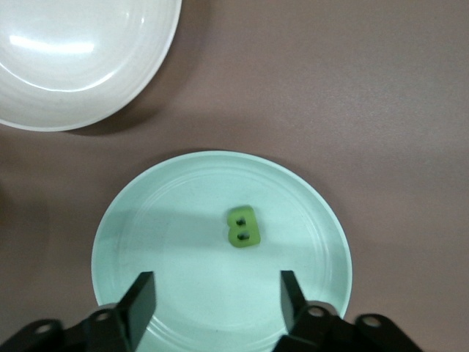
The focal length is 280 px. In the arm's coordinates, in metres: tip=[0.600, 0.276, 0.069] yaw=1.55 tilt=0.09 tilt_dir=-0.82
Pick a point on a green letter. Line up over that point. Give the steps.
Green letter: at (243, 226)
Going straight down, the gripper lands at: (227, 237)
Error right in the picture ≈ 0.013 m
Error up in the picture ≈ 0.011 m
Picture right, in the arm's axes = (cos(yaw), sin(yaw)) = (cos(1.55), sin(1.55)) = (0.021, 1.000)
Picture up, in the arm's axes = (-sin(yaw), cos(yaw)) = (-1.000, 0.021)
Move = error right · picture right + error up · picture up = 0.013 · (0.021, 1.000) + 0.011 · (-1.000, 0.021) = (-0.011, 0.013) m
Goal = tip + move = (0.600, 0.276) + (-0.011, 0.013) = (0.589, 0.289) m
Length of the move = √((-0.011)² + 0.013²) = 0.017 m
Already lined up (within 0.02 m)? 0.017 < 0.02, so yes
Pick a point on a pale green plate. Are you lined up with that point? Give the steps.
Pale green plate: at (147, 242)
Going straight down, the gripper lands at: (227, 237)
Error right in the picture ≈ -0.065 m
Error up in the picture ≈ -0.003 m
Picture right, in the arm's axes = (cos(yaw), sin(yaw)) = (cos(1.55), sin(1.55)) = (0.021, 1.000)
Picture up, in the arm's axes = (-sin(yaw), cos(yaw)) = (-1.000, 0.021)
Move = error right · picture right + error up · picture up = -0.065 · (0.021, 1.000) + (-0.003) · (-1.000, 0.021) = (0.002, -0.065) m
Goal = tip + move = (0.600, 0.276) + (0.002, -0.065) = (0.602, 0.211) m
Length of the move = √(0.002² + (-0.065)²) = 0.065 m
Lined up (within 0.02 m)? 0.065 ≥ 0.02, so no
